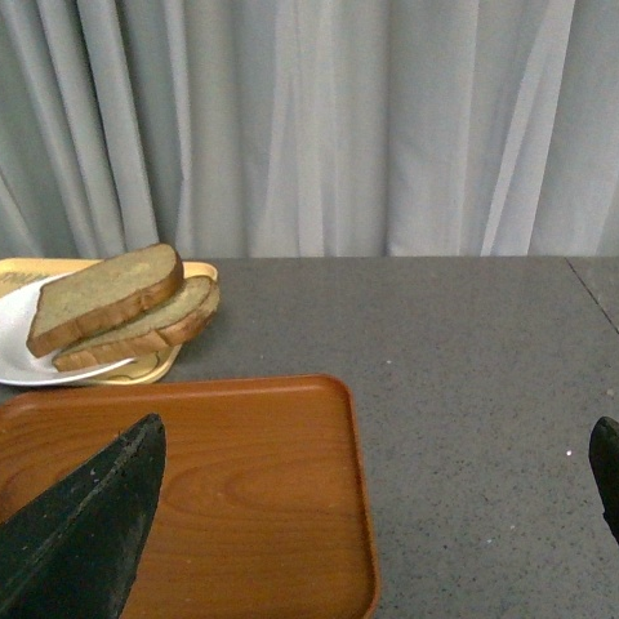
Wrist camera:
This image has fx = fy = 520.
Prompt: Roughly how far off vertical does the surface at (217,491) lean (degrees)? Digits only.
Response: 89

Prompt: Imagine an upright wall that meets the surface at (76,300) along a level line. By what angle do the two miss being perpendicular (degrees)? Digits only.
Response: 13

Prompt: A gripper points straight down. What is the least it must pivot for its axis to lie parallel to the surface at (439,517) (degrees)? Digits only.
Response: 90

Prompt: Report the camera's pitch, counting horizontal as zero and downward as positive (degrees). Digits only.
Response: 33

